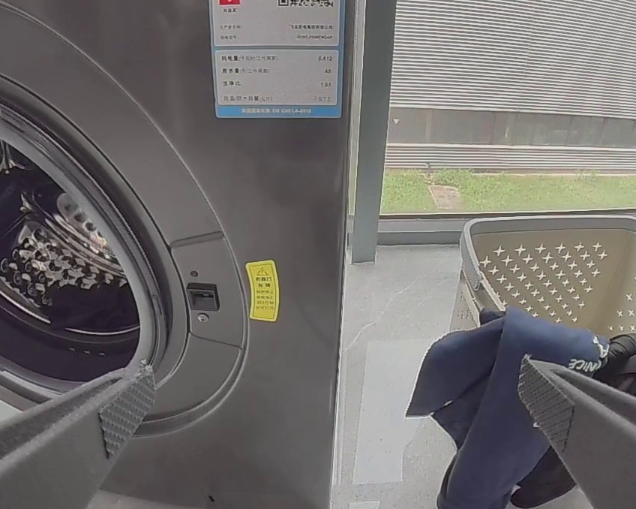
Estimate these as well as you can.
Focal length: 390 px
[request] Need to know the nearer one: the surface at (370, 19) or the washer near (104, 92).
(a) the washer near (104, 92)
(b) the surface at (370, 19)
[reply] a
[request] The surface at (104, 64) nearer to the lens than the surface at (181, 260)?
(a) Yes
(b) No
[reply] a
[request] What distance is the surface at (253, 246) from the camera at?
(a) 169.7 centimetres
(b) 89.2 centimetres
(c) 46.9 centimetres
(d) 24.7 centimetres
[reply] d
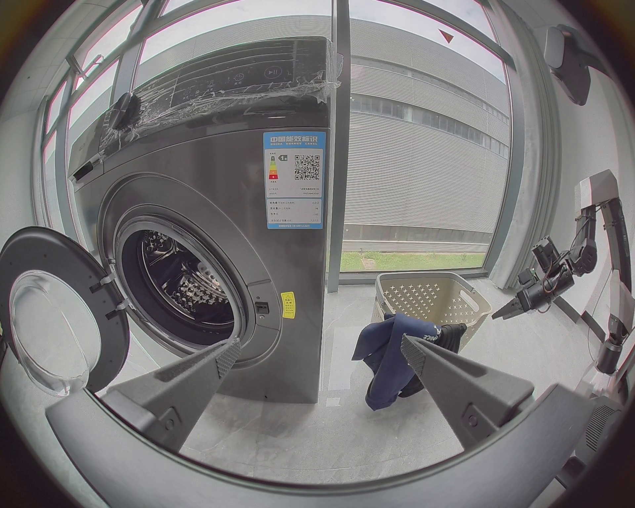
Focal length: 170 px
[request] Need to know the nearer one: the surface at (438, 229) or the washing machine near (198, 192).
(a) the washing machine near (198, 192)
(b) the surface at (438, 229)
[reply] a
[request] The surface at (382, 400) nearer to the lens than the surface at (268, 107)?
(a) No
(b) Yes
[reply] a
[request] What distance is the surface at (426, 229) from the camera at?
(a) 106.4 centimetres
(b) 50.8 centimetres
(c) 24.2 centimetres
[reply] a
